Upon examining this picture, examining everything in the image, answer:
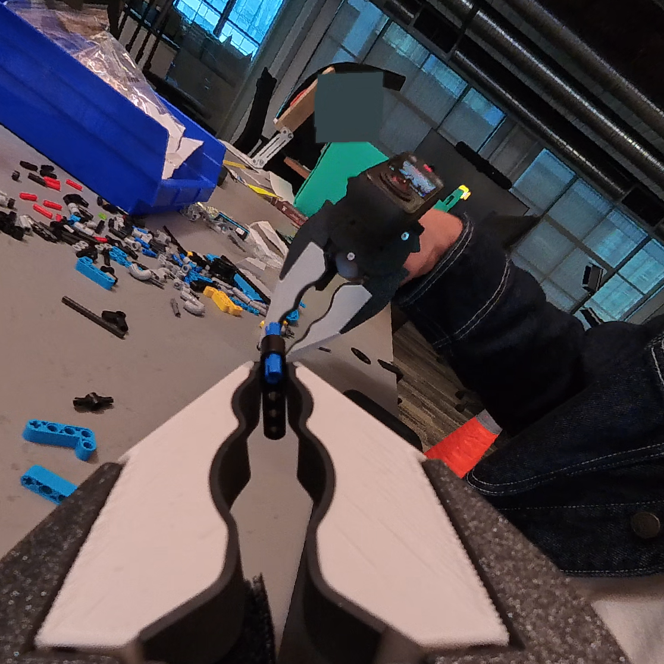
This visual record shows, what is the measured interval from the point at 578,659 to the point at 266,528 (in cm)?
22.5

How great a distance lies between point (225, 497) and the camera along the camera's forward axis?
0.093 m

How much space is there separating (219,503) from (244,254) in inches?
26.55

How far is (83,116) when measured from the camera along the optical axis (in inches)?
20.16

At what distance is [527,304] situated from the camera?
45.3cm

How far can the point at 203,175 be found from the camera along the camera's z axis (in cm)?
71.7

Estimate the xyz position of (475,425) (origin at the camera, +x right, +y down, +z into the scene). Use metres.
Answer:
(0.589, 0.415, 2.063)

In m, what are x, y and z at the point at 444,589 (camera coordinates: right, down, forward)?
(0.016, 0.038, 0.067)

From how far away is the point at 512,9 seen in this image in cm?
526.1

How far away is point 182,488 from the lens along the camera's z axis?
81 millimetres

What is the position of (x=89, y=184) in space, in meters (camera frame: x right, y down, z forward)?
(-0.271, -0.157, 0.536)

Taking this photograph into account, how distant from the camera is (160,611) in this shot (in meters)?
0.059

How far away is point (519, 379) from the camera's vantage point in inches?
18.21

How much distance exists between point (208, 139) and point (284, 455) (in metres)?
0.525

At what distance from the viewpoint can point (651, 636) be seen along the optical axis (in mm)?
260
